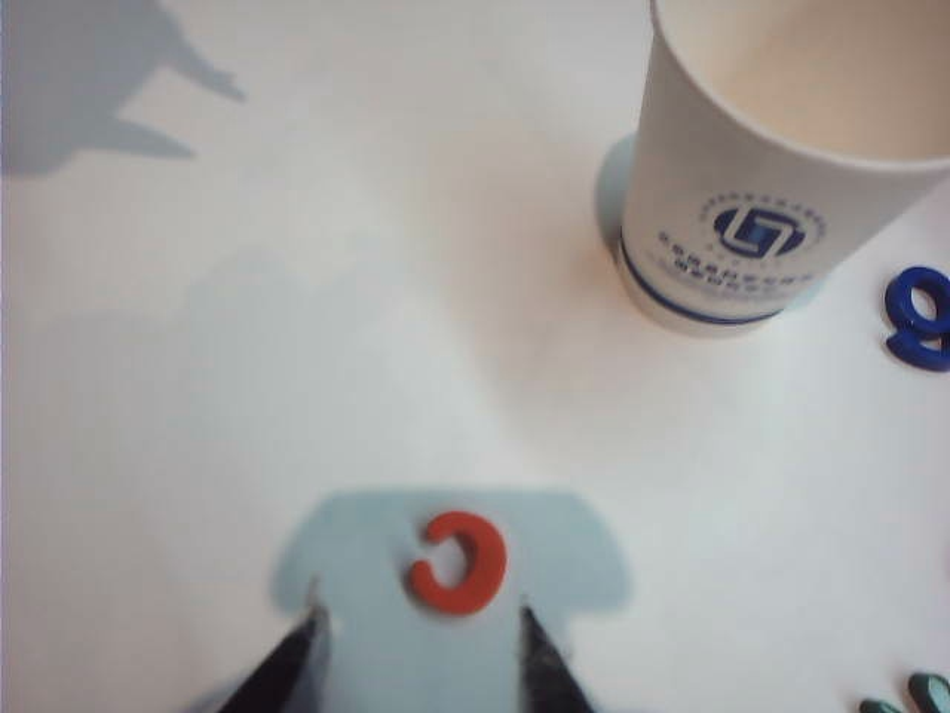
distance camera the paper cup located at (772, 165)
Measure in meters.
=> roughly 0.123 m
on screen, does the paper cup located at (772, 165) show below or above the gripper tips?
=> above
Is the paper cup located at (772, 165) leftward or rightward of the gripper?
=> right
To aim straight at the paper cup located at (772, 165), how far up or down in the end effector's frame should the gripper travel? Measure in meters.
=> up: 0.046 m
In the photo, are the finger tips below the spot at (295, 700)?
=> no
